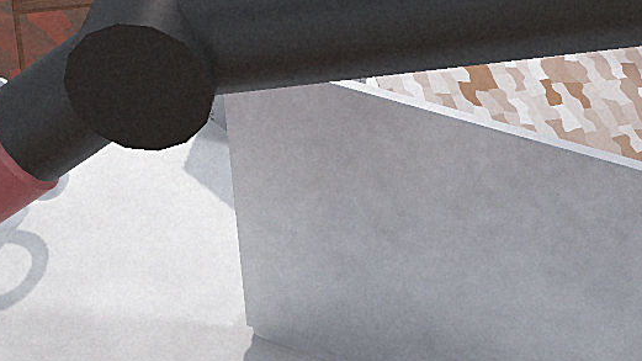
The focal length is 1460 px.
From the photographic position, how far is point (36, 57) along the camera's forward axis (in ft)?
9.30

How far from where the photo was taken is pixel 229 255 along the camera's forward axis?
99.7 cm

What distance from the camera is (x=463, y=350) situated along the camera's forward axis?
2.776 feet

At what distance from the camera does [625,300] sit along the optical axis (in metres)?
0.76

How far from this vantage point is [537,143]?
716mm

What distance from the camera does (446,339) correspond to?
0.85 m

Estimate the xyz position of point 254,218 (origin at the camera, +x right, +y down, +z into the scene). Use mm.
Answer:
(-39, 22, 853)

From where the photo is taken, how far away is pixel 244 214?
85.4 cm

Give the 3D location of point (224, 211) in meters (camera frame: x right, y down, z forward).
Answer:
(-0.068, 0.022, 1.036)

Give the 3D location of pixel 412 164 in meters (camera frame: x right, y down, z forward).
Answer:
(0.048, -0.008, 0.764)

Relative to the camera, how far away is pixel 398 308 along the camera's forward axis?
33.37 inches

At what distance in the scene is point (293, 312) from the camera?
89.5 cm
